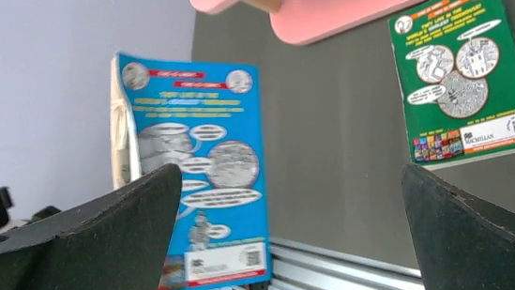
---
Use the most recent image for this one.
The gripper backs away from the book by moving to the left.
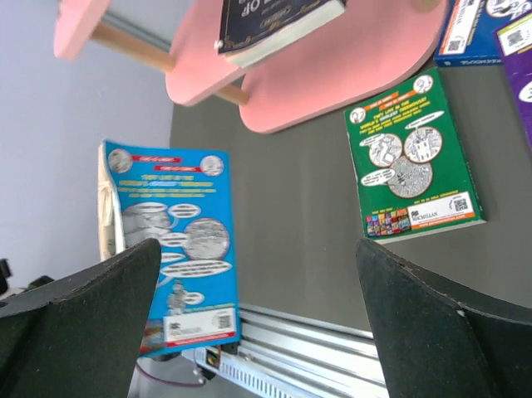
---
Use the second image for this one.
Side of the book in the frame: right.
